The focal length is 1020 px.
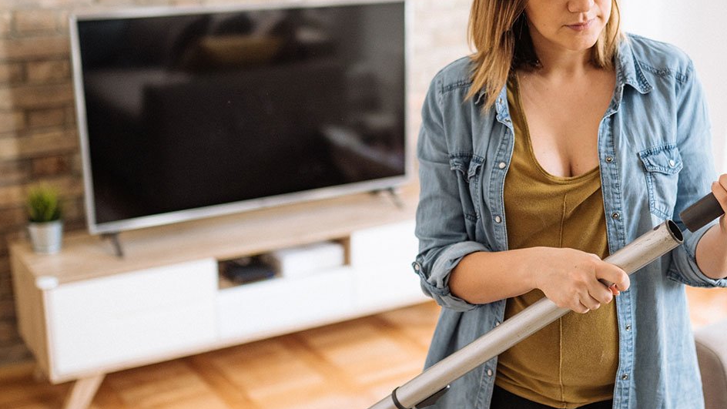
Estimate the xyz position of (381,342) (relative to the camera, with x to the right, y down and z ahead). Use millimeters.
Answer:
(61, 456, 3367)

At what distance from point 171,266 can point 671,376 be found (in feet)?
6.17

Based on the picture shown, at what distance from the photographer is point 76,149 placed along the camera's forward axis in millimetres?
3117

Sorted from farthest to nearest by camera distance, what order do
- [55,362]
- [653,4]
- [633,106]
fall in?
[653,4] → [55,362] → [633,106]

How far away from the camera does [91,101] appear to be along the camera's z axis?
2.87 m

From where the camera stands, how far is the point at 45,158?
10.1 feet

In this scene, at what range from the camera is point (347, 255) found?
326 centimetres

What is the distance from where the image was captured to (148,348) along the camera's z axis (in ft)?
9.72

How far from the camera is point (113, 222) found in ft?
9.81

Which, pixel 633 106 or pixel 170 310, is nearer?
pixel 633 106

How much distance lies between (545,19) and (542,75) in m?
0.11

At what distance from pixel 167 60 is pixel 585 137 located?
1.92m

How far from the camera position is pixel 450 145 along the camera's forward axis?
1.30 meters

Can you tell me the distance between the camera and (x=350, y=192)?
11.2 feet

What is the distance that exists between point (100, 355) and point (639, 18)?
237 centimetres

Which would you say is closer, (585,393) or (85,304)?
(585,393)

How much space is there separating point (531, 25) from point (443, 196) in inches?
9.9

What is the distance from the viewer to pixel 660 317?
1.29m

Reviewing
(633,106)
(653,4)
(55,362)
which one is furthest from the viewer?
(653,4)

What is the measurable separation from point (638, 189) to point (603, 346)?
0.69 feet

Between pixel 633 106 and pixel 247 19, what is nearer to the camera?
pixel 633 106

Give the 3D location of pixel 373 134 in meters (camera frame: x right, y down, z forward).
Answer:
(0.03, -0.23, 3.37)

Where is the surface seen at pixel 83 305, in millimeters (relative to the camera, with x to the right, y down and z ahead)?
(-763, 276, 2835)
